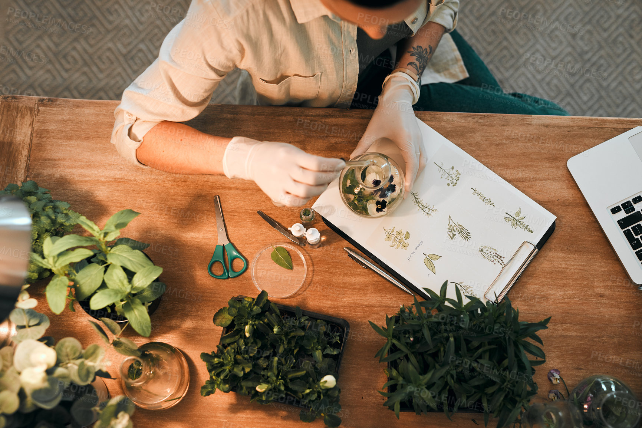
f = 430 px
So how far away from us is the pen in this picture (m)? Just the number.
0.599
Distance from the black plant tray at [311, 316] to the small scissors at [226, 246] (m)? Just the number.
0.156
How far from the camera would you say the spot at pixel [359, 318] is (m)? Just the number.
0.592
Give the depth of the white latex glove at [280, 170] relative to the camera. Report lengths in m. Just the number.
0.585
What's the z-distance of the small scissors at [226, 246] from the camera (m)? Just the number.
0.614
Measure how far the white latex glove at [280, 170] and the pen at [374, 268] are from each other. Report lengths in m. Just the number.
0.188
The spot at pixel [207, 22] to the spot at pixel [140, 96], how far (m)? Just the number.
0.137
